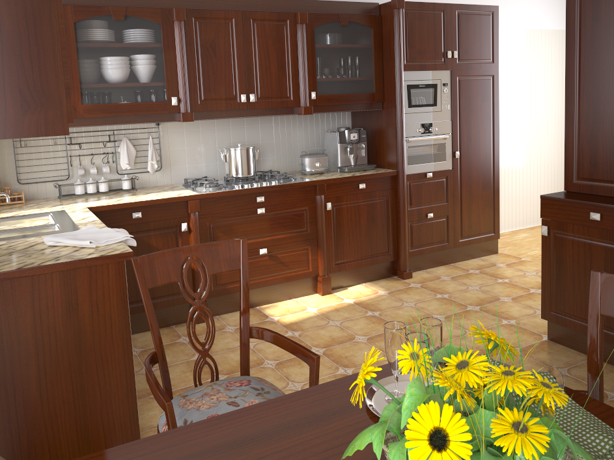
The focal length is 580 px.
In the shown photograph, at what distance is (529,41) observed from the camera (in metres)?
5.47

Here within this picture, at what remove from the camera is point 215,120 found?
4.10 m

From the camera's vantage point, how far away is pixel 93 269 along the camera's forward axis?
2.09m

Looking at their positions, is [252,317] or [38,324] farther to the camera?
[252,317]

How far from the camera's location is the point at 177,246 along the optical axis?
354 centimetres

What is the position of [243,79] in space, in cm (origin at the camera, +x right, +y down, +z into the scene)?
(-41, -98, 367)

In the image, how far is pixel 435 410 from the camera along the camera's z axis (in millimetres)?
701

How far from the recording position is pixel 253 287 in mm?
3828

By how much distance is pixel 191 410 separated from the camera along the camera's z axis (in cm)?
146

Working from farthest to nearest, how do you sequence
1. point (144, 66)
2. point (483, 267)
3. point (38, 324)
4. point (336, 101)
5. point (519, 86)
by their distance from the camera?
point (519, 86) → point (483, 267) → point (336, 101) → point (144, 66) → point (38, 324)

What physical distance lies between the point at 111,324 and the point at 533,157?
4781mm

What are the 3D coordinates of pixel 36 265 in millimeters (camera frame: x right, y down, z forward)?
(-945, 122, 2011)

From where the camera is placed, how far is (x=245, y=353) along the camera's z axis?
5.58 ft

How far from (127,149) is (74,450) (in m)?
2.10

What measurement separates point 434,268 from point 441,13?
1946mm

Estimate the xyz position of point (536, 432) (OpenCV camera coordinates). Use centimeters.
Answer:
(29, 26, 77)

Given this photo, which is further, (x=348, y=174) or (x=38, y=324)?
(x=348, y=174)

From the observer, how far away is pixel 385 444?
0.85 m

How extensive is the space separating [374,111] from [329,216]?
0.95m

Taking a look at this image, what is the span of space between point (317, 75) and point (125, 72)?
131cm

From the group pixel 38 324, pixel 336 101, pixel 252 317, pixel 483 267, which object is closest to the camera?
pixel 38 324

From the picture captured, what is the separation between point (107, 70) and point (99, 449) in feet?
6.79

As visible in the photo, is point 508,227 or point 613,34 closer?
point 613,34
